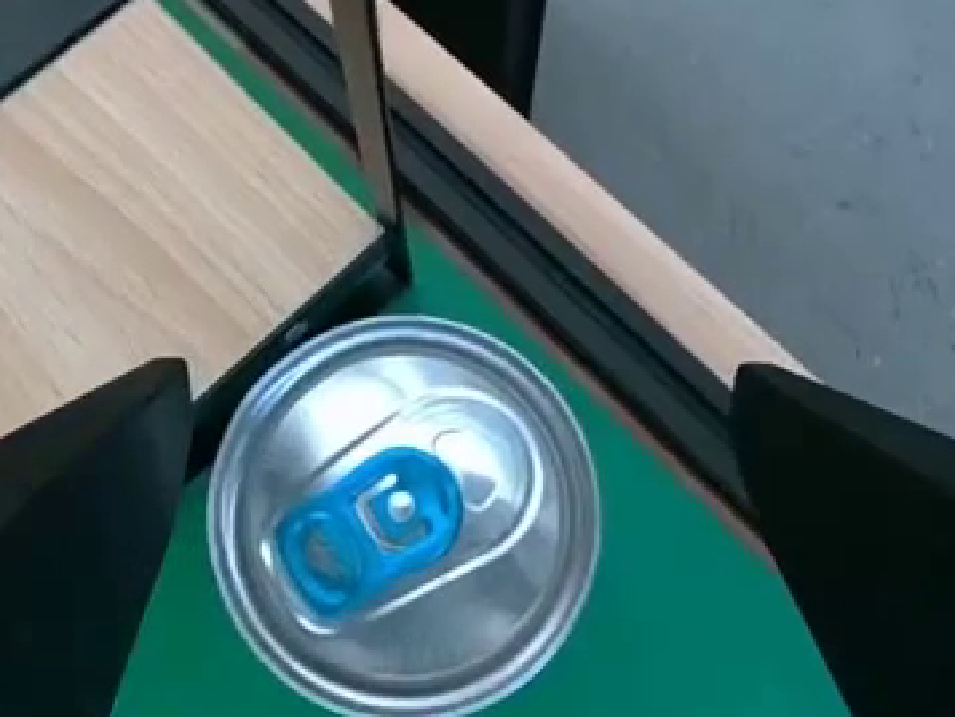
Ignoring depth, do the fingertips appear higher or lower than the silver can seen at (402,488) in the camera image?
Higher.
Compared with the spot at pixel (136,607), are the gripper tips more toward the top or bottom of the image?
Top.
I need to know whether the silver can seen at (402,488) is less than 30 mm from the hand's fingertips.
Yes.
